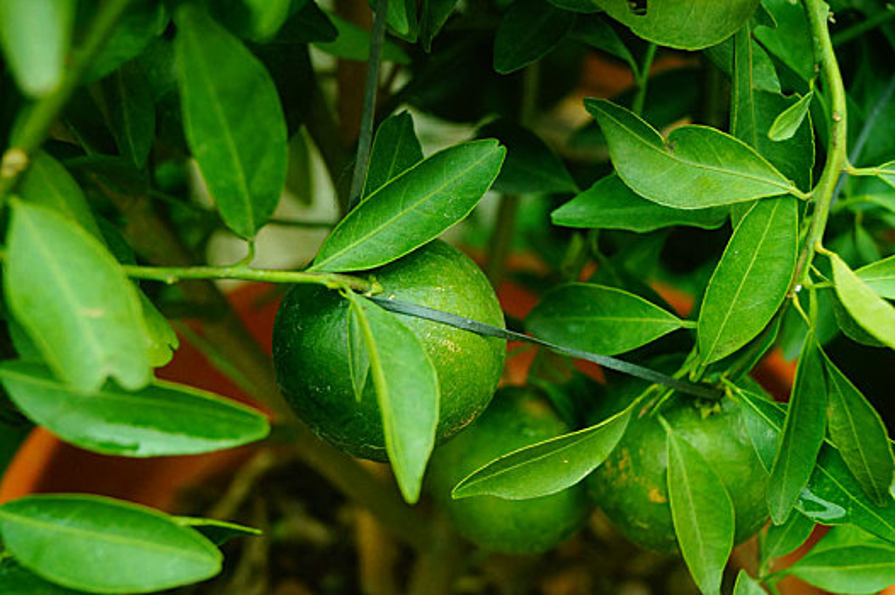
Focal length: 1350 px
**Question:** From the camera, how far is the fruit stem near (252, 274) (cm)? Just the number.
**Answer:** 28.6

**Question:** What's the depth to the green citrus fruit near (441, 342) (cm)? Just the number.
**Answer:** 31.2

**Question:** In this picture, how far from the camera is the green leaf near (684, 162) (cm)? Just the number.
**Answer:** 31.7

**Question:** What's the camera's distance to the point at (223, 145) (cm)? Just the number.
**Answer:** 27.1

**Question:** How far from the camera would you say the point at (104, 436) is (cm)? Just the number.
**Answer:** 26.2

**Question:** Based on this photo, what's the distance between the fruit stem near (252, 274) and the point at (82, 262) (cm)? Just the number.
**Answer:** 4.5

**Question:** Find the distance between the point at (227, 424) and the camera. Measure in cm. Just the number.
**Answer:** 26.4

